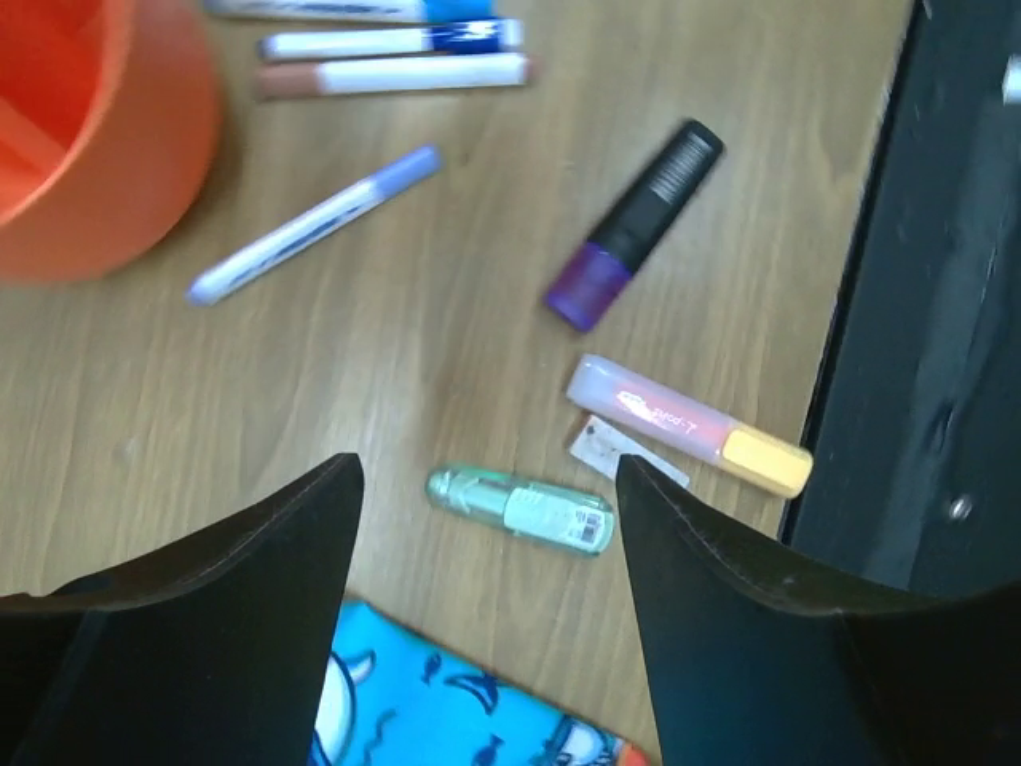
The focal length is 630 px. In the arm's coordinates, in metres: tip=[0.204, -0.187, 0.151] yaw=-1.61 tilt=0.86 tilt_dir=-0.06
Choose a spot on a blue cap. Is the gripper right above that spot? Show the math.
Blue cap: pixel (417, 166)
Spot straight below the gripper: (495, 427)
Gap right in the picture ≈ -0.034 m
Gap up in the picture ≈ 0.115 m
Picture right, in the arm's axes = (cos(yaw), sin(yaw)) = (cos(-1.61), sin(-1.61)) = (-0.039, -0.999)
Picture up, in the arm's axes = (-sin(yaw), cos(yaw)) = (0.999, -0.039)
Move = gap right · picture right + gap up · picture up = -0.034 · (-0.039, -0.999) + 0.115 · (0.999, -0.039) = (0.116, 0.029) m
Target = tip + move = (0.204, -0.187) + (0.116, 0.029) = (0.320, -0.158) m
Distance to move = √(0.116² + 0.029²) = 0.120 m
Lined up (within 0.02 m)? 0.120 ≥ 0.02, so no
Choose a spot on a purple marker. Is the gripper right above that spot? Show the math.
Purple marker: pixel (603, 264)
Spot straight below the gripper: (495, 427)
Gap right in the picture ≈ 0.047 m
Gap up in the picture ≈ 0.072 m
Picture right, in the arm's axes = (cos(yaw), sin(yaw)) = (cos(-1.61), sin(-1.61)) = (-0.039, -0.999)
Picture up, in the arm's axes = (-sin(yaw), cos(yaw)) = (0.999, -0.039)
Move = gap right · picture right + gap up · picture up = 0.047 · (-0.039, -0.999) + 0.072 · (0.999, -0.039) = (0.070, -0.050) m
Target = tip + move = (0.204, -0.187) + (0.070, -0.050) = (0.274, -0.237) m
Distance to move = √(0.070² + (-0.050)²) = 0.086 m
Lined up (within 0.02 m)? 0.086 ≥ 0.02, so no
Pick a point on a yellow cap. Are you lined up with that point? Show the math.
Yellow cap: pixel (777, 466)
Spot straight below the gripper: (495, 427)
Gap right in the picture ≈ 0.126 m
Gap up in the picture ≈ -0.017 m
Picture right, in the arm's axes = (cos(yaw), sin(yaw)) = (cos(-1.61), sin(-1.61)) = (-0.039, -0.999)
Picture up, in the arm's axes = (-sin(yaw), cos(yaw)) = (0.999, -0.039)
Move = gap right · picture right + gap up · picture up = 0.126 · (-0.039, -0.999) + (-0.017) · (0.999, -0.039) = (-0.022, -0.125) m
Target = tip + move = (0.204, -0.187) + (-0.022, -0.125) = (0.182, -0.312) m
Distance to move = √((-0.022)² + (-0.125)²) = 0.127 m
Lined up (within 0.02 m)? 0.127 ≥ 0.02, so no
